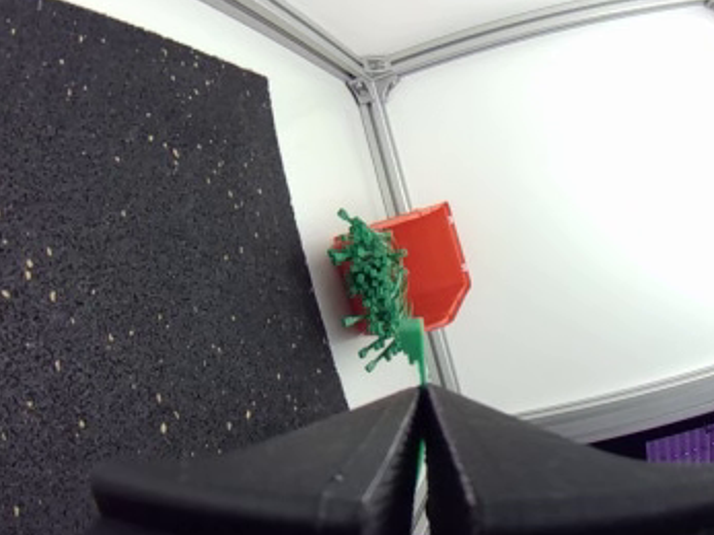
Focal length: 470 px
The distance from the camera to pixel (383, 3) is 62 centimeters.
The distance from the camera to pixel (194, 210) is 36 centimeters.
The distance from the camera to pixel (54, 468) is 19 centimeters.
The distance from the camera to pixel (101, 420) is 23 centimeters.
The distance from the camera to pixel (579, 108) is 73 centimeters.
